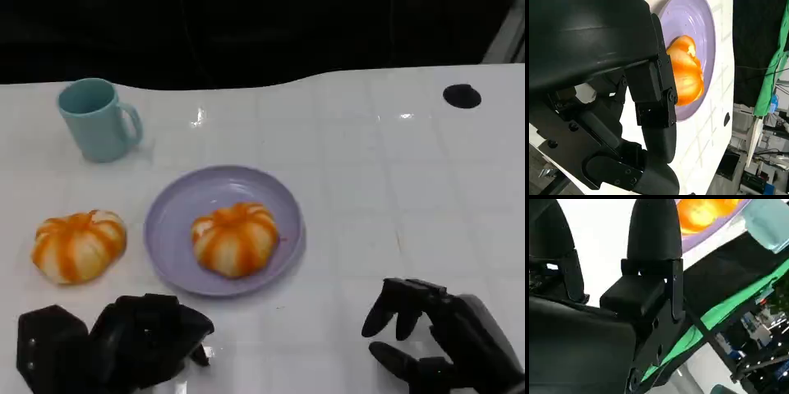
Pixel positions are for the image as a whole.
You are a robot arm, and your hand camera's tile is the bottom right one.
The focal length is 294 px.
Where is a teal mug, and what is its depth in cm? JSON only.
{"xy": [772, 221], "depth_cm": 49.7}
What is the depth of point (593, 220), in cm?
25.3
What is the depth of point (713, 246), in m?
0.619
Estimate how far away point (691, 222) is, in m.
0.297
